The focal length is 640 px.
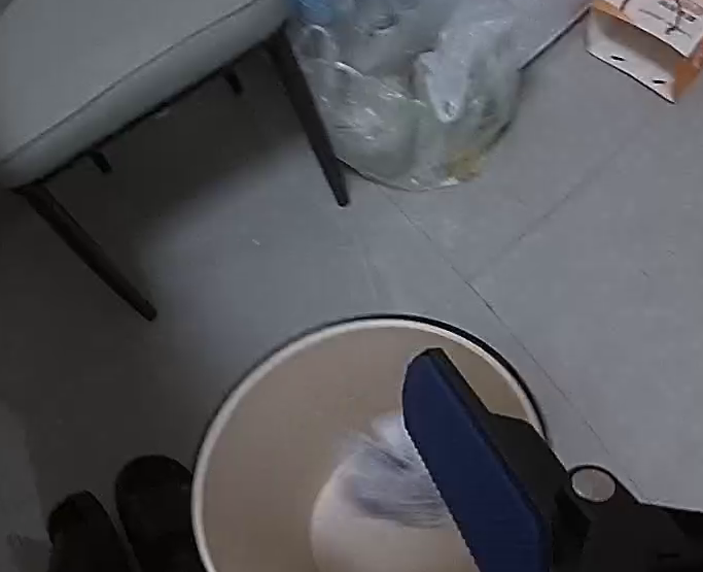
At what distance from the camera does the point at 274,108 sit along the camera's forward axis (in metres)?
1.157

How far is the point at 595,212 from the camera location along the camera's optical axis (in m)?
0.926

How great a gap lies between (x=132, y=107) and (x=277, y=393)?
0.384 metres

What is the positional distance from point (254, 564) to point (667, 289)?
2.232 feet

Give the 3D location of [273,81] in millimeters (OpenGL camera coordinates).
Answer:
(-146, 398, -1191)

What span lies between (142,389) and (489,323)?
1.738 ft

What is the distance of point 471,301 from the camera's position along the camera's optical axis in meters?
0.909

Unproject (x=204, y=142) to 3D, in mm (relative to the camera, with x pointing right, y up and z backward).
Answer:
(-276, 271, -1155)

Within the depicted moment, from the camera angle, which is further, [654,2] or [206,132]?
[206,132]

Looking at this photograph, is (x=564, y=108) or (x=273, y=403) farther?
(x=564, y=108)

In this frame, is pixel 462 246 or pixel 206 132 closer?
pixel 462 246

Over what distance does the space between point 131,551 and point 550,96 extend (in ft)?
3.178

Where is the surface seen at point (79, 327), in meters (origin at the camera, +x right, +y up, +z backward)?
(-0.463, -0.080, -1.024)

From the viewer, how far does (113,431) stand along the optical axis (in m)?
0.919

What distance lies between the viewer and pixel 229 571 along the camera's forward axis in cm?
41.2

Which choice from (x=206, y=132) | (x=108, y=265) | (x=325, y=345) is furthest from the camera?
(x=206, y=132)

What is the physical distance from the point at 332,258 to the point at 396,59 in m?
0.329

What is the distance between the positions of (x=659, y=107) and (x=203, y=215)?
2.724ft

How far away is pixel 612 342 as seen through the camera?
830mm

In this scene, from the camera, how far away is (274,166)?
43.30 inches

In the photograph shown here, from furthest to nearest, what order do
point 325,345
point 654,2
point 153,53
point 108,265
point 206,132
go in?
point 206,132 → point 654,2 → point 108,265 → point 153,53 → point 325,345

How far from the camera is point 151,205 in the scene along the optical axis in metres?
1.112

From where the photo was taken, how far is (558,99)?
40.72 inches
